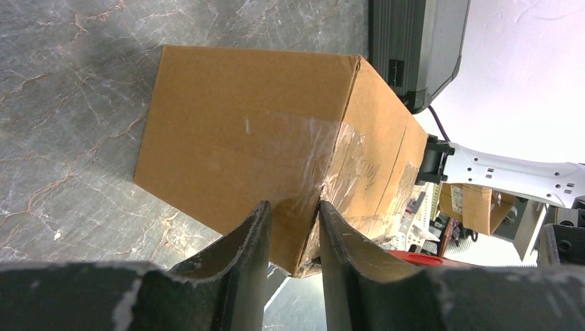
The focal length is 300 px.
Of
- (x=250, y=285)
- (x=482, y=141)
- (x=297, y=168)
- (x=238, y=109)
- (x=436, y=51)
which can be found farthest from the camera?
(x=482, y=141)

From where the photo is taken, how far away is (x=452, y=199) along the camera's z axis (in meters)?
1.072

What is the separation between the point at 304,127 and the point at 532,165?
1.547ft

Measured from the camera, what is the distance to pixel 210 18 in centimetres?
24.7

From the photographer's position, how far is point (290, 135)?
15.3 cm

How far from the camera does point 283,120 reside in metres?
0.156

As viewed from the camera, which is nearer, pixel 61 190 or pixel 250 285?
pixel 250 285

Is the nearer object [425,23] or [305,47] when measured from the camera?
[305,47]

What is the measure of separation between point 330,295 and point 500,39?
744mm

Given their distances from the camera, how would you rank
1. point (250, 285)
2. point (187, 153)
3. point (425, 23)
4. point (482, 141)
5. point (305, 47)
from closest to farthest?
point (250, 285)
point (187, 153)
point (305, 47)
point (425, 23)
point (482, 141)

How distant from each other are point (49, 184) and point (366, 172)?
7.82 inches

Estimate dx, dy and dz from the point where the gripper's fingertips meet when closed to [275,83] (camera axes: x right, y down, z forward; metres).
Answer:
(-0.010, -0.063, 0.010)

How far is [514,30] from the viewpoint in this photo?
23.78 inches

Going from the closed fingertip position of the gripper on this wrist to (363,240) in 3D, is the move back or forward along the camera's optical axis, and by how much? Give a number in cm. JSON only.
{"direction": "back", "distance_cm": 5.8}

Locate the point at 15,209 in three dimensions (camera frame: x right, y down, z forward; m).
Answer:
(-0.167, 0.026, 0.176)

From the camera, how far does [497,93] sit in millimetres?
688

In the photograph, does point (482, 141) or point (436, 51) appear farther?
point (482, 141)

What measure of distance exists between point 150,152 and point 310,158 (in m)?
0.138

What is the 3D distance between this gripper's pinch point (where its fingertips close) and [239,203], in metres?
0.035

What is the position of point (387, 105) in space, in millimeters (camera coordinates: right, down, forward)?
(55, -37, 182)

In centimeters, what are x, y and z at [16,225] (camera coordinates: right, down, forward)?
(-16.9, 3.6, 17.8)

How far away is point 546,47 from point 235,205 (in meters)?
0.729

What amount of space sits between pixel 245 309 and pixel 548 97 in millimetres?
810

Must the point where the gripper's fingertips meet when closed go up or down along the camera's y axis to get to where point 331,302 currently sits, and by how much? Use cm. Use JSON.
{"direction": "down", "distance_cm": 2.3}

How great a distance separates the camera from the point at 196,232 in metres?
0.297

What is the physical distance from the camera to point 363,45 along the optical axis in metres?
0.480

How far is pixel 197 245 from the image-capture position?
30.1cm
